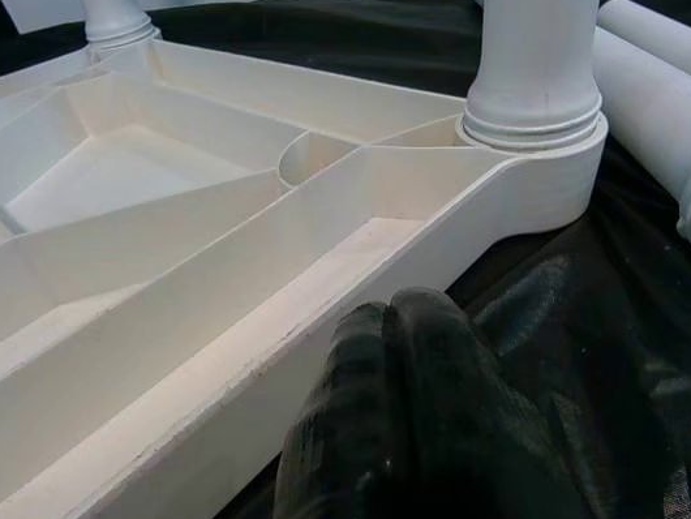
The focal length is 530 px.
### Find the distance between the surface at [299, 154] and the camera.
approximately 0.221 meters

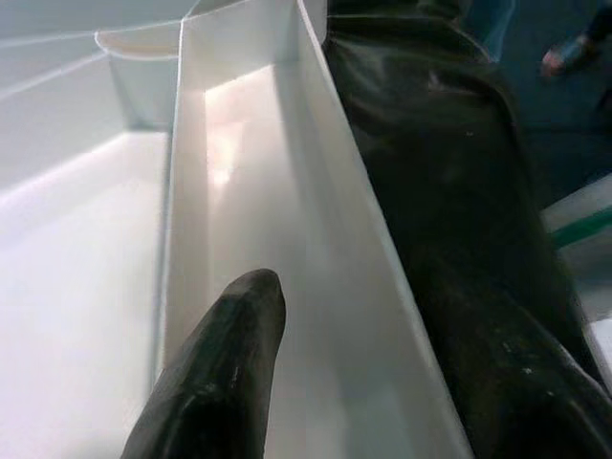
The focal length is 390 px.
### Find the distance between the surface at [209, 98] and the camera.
approximately 0.203 meters

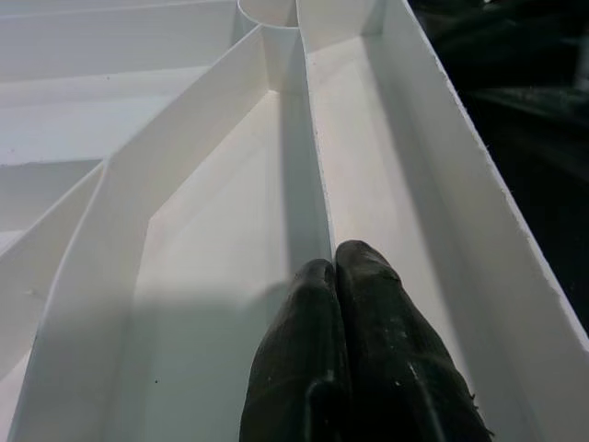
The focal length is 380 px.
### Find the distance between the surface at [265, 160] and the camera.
approximately 0.163 meters

